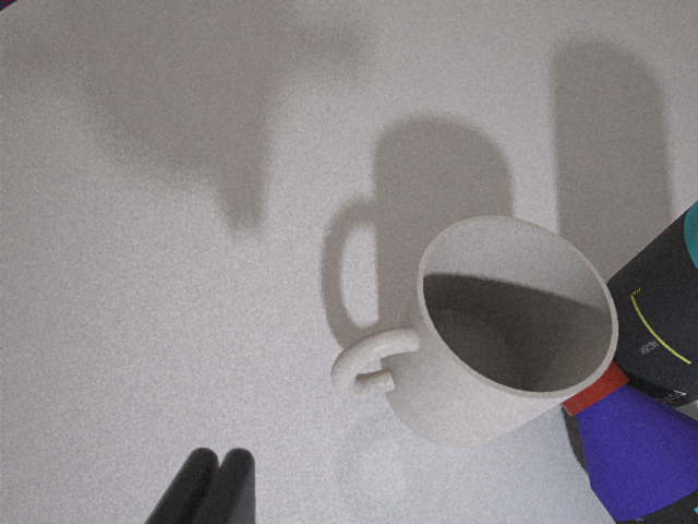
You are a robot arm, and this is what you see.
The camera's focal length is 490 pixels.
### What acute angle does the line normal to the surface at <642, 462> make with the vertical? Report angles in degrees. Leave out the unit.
48

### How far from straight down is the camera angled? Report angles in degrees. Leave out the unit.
33

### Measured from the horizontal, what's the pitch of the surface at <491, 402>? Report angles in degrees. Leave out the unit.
90

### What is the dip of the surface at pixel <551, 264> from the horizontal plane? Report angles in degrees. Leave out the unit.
90

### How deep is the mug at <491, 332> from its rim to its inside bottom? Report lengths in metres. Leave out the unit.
0.075

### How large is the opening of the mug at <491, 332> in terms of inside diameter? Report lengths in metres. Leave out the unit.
0.069

